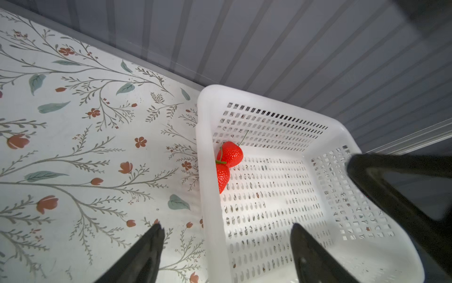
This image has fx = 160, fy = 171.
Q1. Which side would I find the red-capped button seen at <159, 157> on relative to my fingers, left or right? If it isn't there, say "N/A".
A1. N/A

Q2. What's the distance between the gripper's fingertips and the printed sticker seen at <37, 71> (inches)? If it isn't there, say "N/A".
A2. N/A

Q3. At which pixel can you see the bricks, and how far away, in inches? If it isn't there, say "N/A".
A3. N/A

Q4. Give the straight-line distance between the floral table cover seen at <73, 147> and the tool tip. (in inches)
If it isn't there, say "N/A".
A4. 8.3

